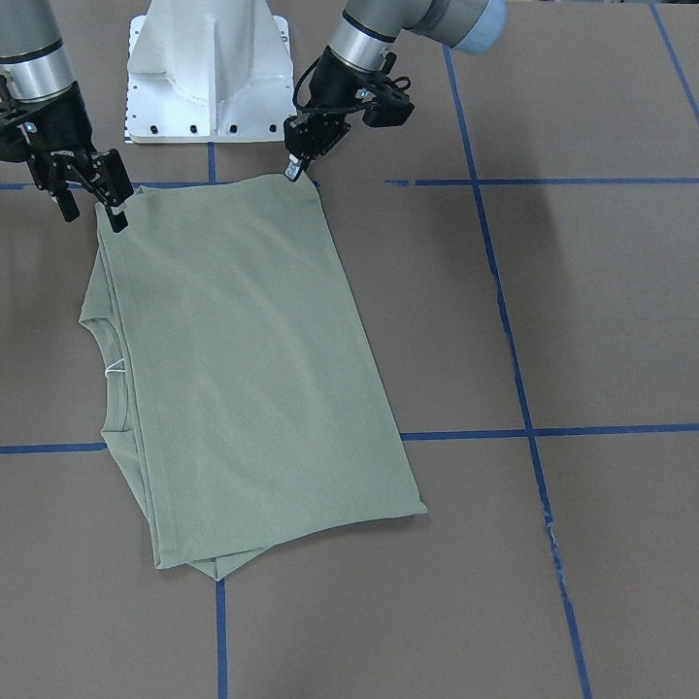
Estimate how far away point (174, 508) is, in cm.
79.3
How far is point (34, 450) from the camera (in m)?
0.82
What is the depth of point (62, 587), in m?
0.76
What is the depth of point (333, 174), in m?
1.02
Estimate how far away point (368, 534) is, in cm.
79.1
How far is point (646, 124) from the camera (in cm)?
108.9
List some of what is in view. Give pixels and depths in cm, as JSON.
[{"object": "green long-sleeve shirt", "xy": [259, 416], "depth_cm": 84.6}]
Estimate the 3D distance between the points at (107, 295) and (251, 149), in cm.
33.0
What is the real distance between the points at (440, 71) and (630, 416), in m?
0.63
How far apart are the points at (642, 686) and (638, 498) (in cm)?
21.3
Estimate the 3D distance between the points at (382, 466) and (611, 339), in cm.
38.0
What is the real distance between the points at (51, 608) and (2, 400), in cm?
26.2
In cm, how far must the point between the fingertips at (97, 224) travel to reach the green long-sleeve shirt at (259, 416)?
32.4
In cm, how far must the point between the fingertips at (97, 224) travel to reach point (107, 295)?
9.6
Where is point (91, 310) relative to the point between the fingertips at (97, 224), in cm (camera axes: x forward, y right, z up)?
2.9, -1.5, -10.8
